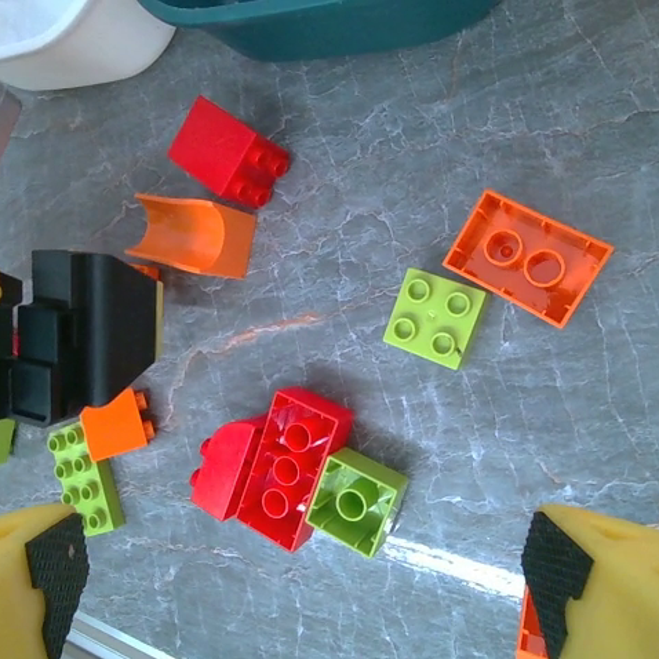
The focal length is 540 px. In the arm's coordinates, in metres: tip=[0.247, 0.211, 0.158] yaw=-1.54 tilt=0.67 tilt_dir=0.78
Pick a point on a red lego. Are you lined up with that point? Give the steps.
Red lego: pixel (239, 164)
Spot straight below the gripper: (468, 418)
Offset right in the picture ≈ -0.089 m
Offset up in the picture ≈ 0.107 m
Picture right, in the arm's axes = (cos(yaw), sin(yaw)) = (cos(-1.54), sin(-1.54)) = (0.031, -1.000)
Picture up, in the arm's axes = (-sin(yaw), cos(yaw)) = (1.000, 0.031)
Move = offset right × picture right + offset up × picture up = -0.089 × (0.031, -1.000) + 0.107 × (1.000, 0.031) = (0.104, 0.092) m
Target = tip + move = (0.247, 0.211) + (0.104, 0.092) = (0.351, 0.303) m
Length of the move = √(0.104² + 0.092²) = 0.139 m
Lined up (within 0.02 m)? 0.139 ≥ 0.02, so no
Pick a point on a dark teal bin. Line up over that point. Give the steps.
Dark teal bin: pixel (270, 31)
Spot straight below the gripper: (468, 418)
Offset right in the picture ≈ -0.061 m
Offset up in the picture ≈ 0.149 m
Picture right, in the arm's axes = (cos(yaw), sin(yaw)) = (cos(-1.54), sin(-1.54)) = (0.031, -1.000)
Picture up, in the arm's axes = (-sin(yaw), cos(yaw)) = (1.000, 0.031)
Move = offset right × picture right + offset up × picture up = -0.061 × (0.031, -1.000) + 0.149 × (1.000, 0.031) = (0.147, 0.066) m
Target = tip + move = (0.247, 0.211) + (0.147, 0.066) = (0.394, 0.277) m
Length of the move = √(0.147² + 0.066²) = 0.161 m
Already lined up (within 0.02 m)? 0.161 ≥ 0.02, so no
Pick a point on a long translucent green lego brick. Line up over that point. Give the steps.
Long translucent green lego brick: pixel (86, 481)
Spot straight below the gripper: (468, 418)
Offset right in the picture ≈ -0.208 m
Offset up in the picture ≈ -0.050 m
Picture right, in the arm's axes = (cos(yaw), sin(yaw)) = (cos(-1.54), sin(-1.54)) = (0.031, -1.000)
Picture up, in the arm's axes = (-sin(yaw), cos(yaw)) = (1.000, 0.031)
Move = offset right × picture right + offset up × picture up = -0.208 × (0.031, -1.000) + (-0.050) × (1.000, 0.031) = (-0.056, 0.206) m
Target = tip + move = (0.247, 0.211) + (-0.056, 0.206) = (0.191, 0.417) m
Length of the move = √((-0.056)² + 0.206²) = 0.213 m
Already lined up (within 0.02 m)? 0.213 ≥ 0.02, so no
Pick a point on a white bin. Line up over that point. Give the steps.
White bin: pixel (40, 44)
Spot straight below the gripper: (468, 418)
Offset right in the picture ≈ -0.168 m
Offset up in the picture ≈ 0.161 m
Picture right, in the arm's axes = (cos(yaw), sin(yaw)) = (cos(-1.54), sin(-1.54)) = (0.031, -1.000)
Picture up, in the arm's axes = (-sin(yaw), cos(yaw)) = (1.000, 0.031)
Move = offset right × picture right + offset up × picture up = -0.168 × (0.031, -1.000) + 0.161 × (1.000, 0.031) = (0.156, 0.173) m
Target = tip + move = (0.247, 0.211) + (0.156, 0.173) = (0.403, 0.384) m
Length of the move = √(0.156² + 0.173²) = 0.233 m
Already lined up (within 0.02 m)? 0.233 ≥ 0.02, so no
